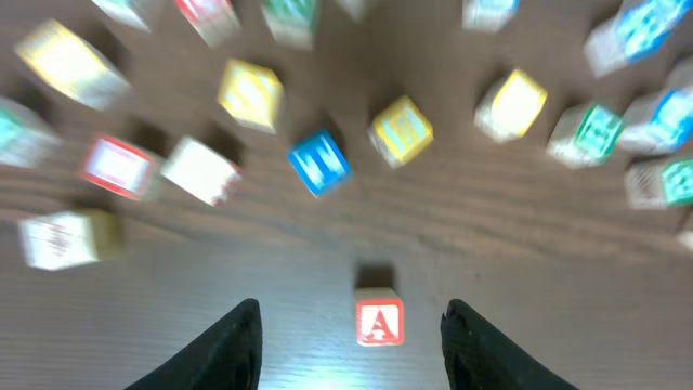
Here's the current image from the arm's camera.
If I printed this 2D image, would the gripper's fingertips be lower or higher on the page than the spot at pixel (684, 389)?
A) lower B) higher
B) higher

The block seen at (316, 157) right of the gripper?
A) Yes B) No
B) No

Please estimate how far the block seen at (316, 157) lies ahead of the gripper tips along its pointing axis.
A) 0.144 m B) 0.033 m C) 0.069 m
A) 0.144 m

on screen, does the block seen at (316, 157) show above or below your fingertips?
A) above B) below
A) above

